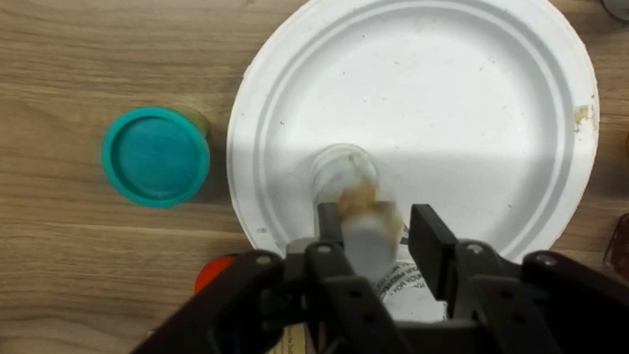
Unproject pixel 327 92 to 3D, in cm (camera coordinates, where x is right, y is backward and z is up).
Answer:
(0.8, -24.6, 5.1)

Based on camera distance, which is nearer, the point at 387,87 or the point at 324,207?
the point at 324,207

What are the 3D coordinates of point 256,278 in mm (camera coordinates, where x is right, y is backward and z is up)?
(-16, -110, -27)

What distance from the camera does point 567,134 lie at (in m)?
0.248

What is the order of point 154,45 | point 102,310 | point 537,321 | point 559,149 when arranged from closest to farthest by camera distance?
point 537,321
point 154,45
point 559,149
point 102,310

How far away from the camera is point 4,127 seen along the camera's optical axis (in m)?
0.241

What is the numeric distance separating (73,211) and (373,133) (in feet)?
0.649

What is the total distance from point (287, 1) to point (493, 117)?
0.143 m

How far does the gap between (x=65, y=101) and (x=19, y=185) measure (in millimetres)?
63

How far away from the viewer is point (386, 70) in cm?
24.5

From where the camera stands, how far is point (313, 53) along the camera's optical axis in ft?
0.748

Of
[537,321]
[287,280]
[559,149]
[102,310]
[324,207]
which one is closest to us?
[537,321]

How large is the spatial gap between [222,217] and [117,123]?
9.7 centimetres

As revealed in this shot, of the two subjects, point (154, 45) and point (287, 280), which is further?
point (154, 45)

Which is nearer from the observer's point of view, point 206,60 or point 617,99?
point 206,60

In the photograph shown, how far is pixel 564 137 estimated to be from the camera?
0.820 feet

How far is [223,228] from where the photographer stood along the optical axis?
270 mm

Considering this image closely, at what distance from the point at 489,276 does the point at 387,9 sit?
0.162 meters

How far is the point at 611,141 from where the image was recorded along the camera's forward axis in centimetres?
27.0

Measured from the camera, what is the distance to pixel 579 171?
25.4cm

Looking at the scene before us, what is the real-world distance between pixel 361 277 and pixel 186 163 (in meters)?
0.128

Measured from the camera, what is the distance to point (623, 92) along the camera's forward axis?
10.27 inches

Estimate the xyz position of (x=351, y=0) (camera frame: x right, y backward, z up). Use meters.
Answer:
(0.019, -0.213, 0.091)
